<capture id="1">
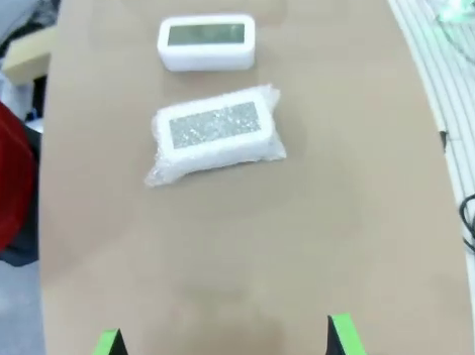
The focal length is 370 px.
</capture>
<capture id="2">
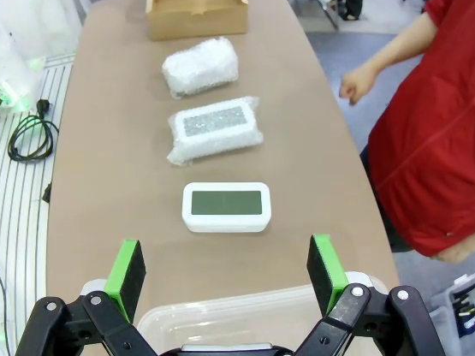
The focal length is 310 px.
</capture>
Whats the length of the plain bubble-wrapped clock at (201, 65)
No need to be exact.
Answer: 6 inches.
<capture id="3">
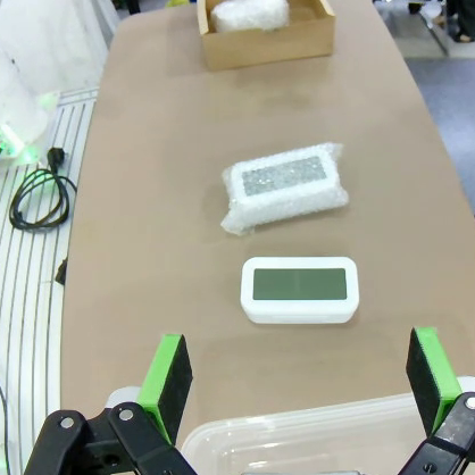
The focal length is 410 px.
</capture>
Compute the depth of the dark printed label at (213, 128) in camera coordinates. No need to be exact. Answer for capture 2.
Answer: 21 inches.
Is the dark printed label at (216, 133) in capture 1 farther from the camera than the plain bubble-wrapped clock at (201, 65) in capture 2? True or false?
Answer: False.
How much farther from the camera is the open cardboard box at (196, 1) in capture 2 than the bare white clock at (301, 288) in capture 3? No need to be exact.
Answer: 14 inches.
